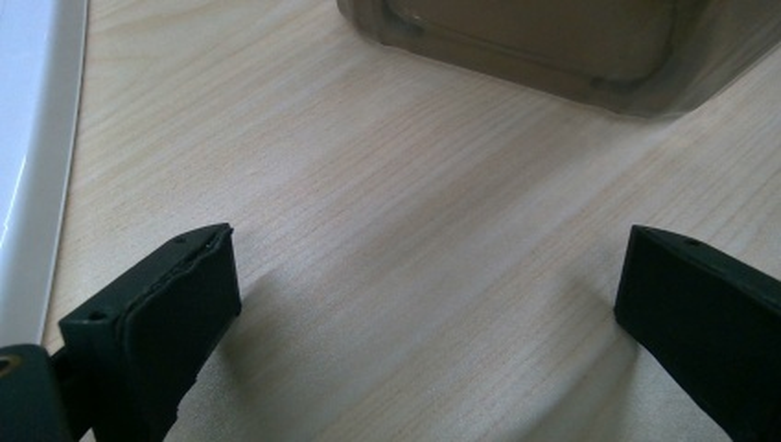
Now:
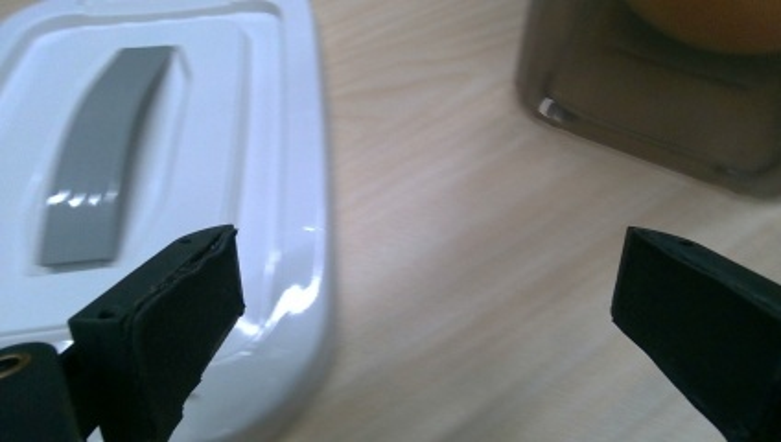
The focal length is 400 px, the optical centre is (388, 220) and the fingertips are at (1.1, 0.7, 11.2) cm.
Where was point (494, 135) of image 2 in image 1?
[310, 64]
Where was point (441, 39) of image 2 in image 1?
out of view
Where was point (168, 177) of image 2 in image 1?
out of view
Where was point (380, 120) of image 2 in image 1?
[155, 59]
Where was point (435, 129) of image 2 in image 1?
[231, 64]
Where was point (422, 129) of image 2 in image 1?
[213, 66]
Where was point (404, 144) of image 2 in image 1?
[185, 88]
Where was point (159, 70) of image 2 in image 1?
out of view
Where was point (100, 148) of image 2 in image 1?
out of view
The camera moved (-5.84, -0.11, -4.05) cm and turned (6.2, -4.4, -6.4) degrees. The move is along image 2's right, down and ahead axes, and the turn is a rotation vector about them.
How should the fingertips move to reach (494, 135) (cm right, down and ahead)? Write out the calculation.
In image 1: (310, 64)
Lens distortion: small
Without the rotation = (310, 64) rotated by (-6.2, 4.4, 6.4) degrees = (358, 108)
Shift in x = 358 - 494 = -136 px
Pixels from centre = 358 - 388 = -30 px
Depth = (focal length · move right - pixels from centre · move ahead) / shift = (400 · (-5.84) - (-30) · (-4.05)) / (-136) = (-2336 - 121.5) / (-136) = -2457.5 / (-136) = 18.1 cm
Right of the camera = (x - centre x) · depth / focal length = (494 - 388) · 18.1 / 400 = 4.8 cm
Down from the camera = (y - centre y) · depth / focal length = (135 - 220) · 18.1 / 400 = -3.8 cm
From the fingertips = (right, down, depth) - fingertips = (4.8, -3.8, 18.1) - (1.1, 0.7, 11.2) = (3.7, -4.5, 6.9) cm
Between the fingers? no
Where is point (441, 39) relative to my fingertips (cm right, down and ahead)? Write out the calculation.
In image 1: out of view, so can't triangulate
Estimated depth ≈ 22.0 cm
Right of the camera = (x - centre x) · depth / focal length = (441 - 388) · 22.0 / 400 = 2.9 cm
Down from the camera = (y - centre y) · depth / focal length = (39 - 220) · 22.0 / 400 = -10.0 cm
From the fingertips = (right, down, depth) - fingertips = (2.9, -10.0, 22.0) - (1.1, 0.7, 11.2) = (1.8, -10.7, 10.8) cm
Between the fingers? no
